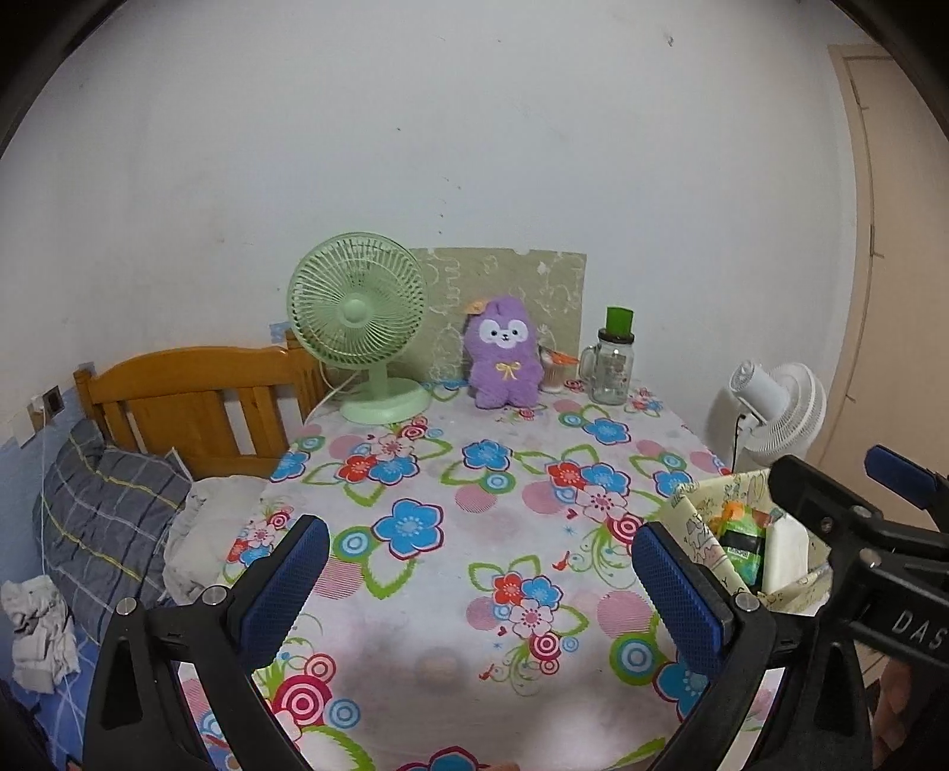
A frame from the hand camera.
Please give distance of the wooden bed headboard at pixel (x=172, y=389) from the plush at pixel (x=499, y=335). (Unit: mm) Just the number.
824
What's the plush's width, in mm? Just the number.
127
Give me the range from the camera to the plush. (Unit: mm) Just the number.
664
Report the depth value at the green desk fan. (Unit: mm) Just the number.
477
